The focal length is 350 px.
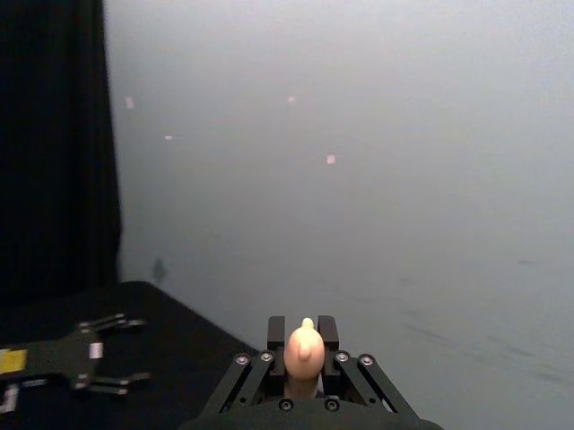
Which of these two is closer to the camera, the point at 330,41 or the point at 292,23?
the point at 330,41

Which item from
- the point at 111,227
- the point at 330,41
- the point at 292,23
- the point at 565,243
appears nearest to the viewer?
the point at 565,243

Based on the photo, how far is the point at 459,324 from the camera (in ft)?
1.328

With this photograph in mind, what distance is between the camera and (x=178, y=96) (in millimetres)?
731

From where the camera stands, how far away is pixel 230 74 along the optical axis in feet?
2.028

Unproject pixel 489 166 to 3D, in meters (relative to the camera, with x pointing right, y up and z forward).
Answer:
(0.214, 0.052, 0.367)

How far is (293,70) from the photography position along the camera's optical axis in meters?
0.524

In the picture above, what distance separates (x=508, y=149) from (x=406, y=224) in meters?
0.135

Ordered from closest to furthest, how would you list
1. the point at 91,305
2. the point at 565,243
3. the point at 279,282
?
the point at 565,243, the point at 279,282, the point at 91,305

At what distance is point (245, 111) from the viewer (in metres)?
0.604

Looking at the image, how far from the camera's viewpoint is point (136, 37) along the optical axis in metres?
0.818

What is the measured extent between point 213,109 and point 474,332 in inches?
21.67

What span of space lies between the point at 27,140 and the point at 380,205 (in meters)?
0.878

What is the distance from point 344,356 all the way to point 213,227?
59.3cm

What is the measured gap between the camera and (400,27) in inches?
16.19

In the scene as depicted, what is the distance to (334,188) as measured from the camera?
500 millimetres

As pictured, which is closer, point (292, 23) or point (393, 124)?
point (393, 124)

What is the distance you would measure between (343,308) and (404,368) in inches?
4.37

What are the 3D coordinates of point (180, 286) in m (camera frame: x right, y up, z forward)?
(-0.241, -0.164, 0.814)

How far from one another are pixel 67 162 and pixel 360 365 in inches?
40.30

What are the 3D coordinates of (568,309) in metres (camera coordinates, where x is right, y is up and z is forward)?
(0.271, -0.090, 0.335)

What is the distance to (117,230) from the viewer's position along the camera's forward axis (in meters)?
0.982

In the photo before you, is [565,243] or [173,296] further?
[173,296]
